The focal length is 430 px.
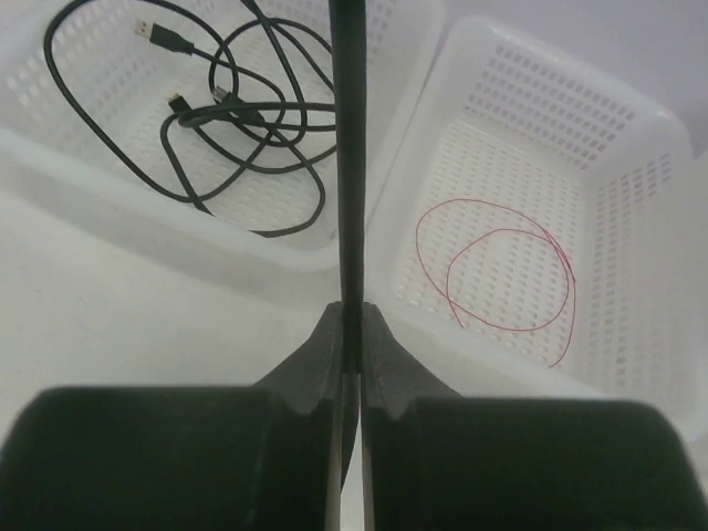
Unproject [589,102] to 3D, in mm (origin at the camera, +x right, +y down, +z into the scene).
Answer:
(247, -178, 452)

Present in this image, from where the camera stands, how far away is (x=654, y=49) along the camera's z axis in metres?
0.411

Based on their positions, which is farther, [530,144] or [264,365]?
[530,144]

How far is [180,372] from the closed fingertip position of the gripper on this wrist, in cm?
21.1

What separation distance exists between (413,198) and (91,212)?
0.283m

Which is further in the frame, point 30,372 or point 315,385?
point 30,372

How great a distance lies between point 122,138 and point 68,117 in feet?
0.170

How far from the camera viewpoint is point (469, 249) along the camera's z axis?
424mm

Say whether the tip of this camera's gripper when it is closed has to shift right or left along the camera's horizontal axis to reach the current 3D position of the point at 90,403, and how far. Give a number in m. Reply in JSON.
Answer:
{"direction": "left", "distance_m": 0.020}

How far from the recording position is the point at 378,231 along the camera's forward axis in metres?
0.286

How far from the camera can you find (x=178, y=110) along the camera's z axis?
0.399m

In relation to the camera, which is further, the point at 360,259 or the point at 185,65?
the point at 185,65

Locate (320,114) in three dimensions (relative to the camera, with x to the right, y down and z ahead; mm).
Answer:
(-37, -163, 449)

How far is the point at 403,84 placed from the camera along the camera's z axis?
1.212 ft

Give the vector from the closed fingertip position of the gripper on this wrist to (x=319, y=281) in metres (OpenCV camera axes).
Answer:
(-0.030, -0.009, 0.220)

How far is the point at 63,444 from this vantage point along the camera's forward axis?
3.2 cm

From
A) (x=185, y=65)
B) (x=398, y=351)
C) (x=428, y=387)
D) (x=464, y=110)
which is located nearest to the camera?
(x=428, y=387)

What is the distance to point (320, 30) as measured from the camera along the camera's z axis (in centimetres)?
47.3

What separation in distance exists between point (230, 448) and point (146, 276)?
34.1 centimetres

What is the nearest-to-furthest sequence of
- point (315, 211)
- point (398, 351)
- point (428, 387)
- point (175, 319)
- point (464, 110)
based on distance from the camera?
point (428, 387), point (398, 351), point (175, 319), point (315, 211), point (464, 110)

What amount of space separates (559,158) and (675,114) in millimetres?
115

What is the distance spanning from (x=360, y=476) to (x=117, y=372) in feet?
0.613

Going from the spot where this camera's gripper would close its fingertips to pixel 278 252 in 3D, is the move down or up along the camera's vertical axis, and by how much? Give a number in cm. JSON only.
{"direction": "up", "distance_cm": 2.8}

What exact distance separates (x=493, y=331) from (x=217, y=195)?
0.274 m

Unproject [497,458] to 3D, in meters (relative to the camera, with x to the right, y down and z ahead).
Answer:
(0.010, 0.013, 0.031)

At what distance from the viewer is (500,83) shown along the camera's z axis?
46.2cm

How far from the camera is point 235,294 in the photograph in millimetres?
347
